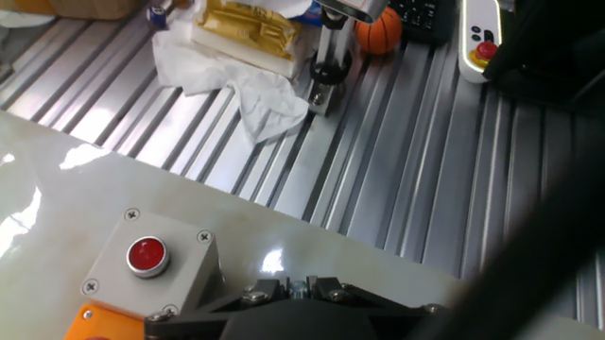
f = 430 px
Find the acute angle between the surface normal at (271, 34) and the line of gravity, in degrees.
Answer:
66
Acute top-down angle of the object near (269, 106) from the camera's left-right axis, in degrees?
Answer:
35
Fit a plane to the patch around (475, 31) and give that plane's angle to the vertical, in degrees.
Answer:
90
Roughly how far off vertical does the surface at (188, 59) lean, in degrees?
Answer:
78
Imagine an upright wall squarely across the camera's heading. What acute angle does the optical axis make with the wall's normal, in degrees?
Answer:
57
